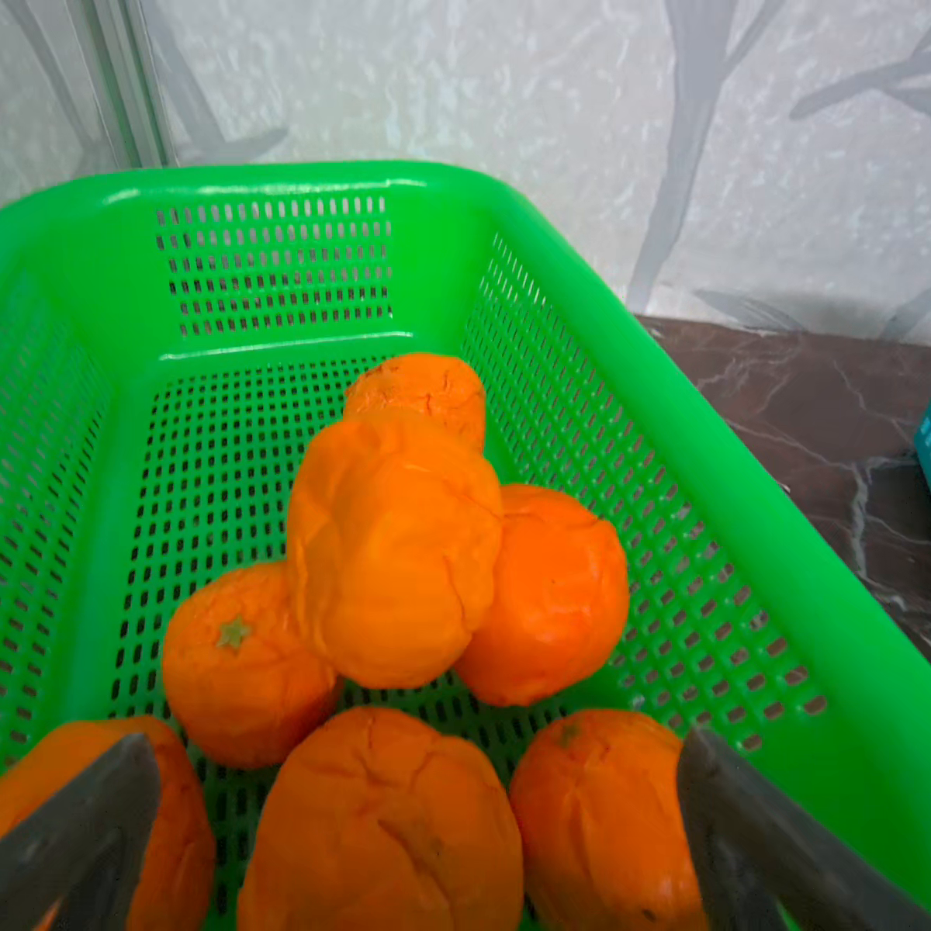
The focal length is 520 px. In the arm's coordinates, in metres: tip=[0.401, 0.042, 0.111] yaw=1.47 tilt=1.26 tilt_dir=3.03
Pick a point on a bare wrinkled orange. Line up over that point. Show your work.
Bare wrinkled orange: pixel (389, 842)
Going straight down, the gripper lands at: (407, 812)
Error right in the picture: about -0.004 m
Error up in the picture: about -0.005 m
Picture right, in the arm's axes = (cos(yaw), sin(yaw)) = (cos(1.47), sin(1.47)) = (0.101, 0.995)
Picture up, in the arm's axes = (-sin(yaw), cos(yaw)) = (-0.995, 0.101)
Move = error right * picture right + error up * picture up = -0.004 * (0.101, 0.995) + (-0.005) * (-0.995, 0.101) = (0.005, -0.004) m
Target = tip + move = (0.401, 0.042) + (0.005, -0.004) = (0.406, 0.038) m
Length of the move = sqrt(0.005^2 + (-0.004)^2) = 0.006 m
Lined up before moving (within 0.02 m)? 0.006 < 0.02, so yes
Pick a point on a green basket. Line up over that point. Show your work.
Green basket: pixel (52, 467)
Going straight down, the gripper lands at: (407, 812)
Error right in the picture: about -0.151 m
Error up in the picture: about 0.125 m
Picture right, in the arm's axes = (cos(yaw), sin(yaw)) = (cos(1.47), sin(1.47)) = (0.101, 0.995)
Picture up, in the arm's axes = (-sin(yaw), cos(yaw)) = (-0.995, 0.101)
Move = error right * picture right + error up * picture up = -0.151 * (0.101, 0.995) + 0.125 * (-0.995, 0.101) = (-0.140, -0.138) m
Target = tip + move = (0.401, 0.042) + (-0.140, -0.138) = (0.261, -0.096) m
Length of the move = sqrt((-0.140)^2 + (-0.138)^2) = 0.197 m
Lined up before moving (within 0.02 m)? 0.197 >= 0.02, so no
